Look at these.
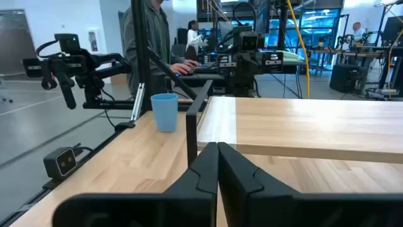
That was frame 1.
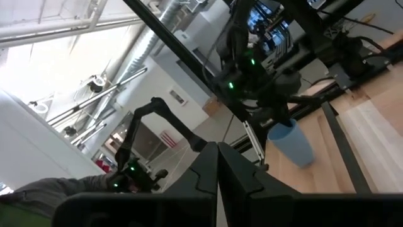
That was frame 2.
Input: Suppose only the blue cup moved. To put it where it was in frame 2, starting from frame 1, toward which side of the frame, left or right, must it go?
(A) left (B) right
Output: B
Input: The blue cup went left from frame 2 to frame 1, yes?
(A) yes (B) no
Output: A
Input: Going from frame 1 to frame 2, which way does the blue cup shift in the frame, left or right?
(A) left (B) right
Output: B
